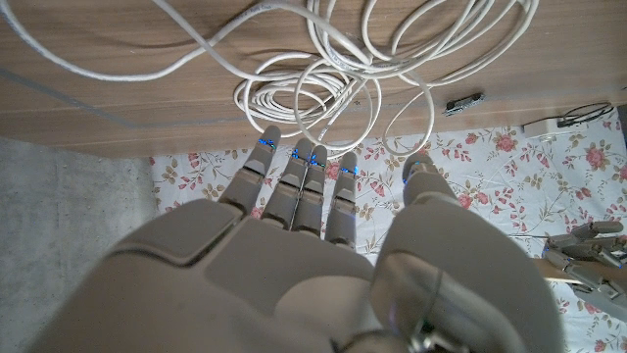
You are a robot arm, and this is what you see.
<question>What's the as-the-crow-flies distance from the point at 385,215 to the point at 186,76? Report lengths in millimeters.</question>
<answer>625 millimeters.</answer>
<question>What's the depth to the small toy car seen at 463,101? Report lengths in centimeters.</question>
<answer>43.6 centimeters.</answer>
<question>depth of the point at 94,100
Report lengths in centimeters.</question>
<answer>30.0 centimeters.</answer>
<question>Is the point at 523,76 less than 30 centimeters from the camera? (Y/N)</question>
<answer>N.</answer>
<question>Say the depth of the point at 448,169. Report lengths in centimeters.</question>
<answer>72.7 centimeters.</answer>
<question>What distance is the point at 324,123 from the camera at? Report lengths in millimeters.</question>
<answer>495 millimeters.</answer>
